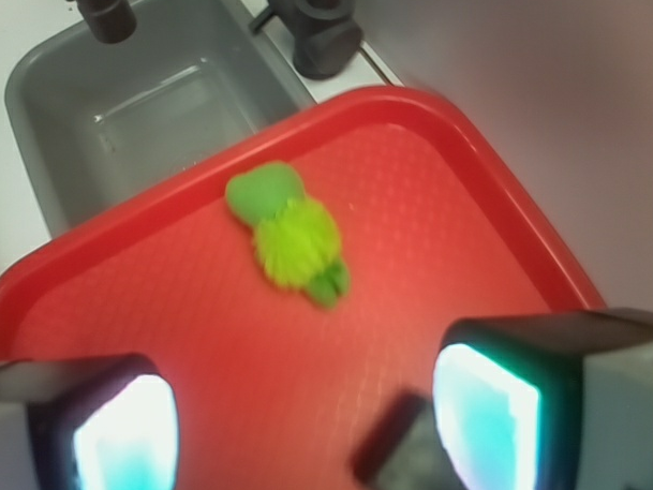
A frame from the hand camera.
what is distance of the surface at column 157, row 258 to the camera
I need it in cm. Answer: 18 centimeters
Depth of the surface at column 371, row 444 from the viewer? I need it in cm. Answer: 16 centimeters
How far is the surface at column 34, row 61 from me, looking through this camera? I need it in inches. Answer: 8 inches
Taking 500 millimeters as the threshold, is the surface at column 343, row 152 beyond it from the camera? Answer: no
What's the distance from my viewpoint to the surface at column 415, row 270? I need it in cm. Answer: 18 centimeters
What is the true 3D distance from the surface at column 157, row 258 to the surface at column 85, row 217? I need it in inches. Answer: 3 inches
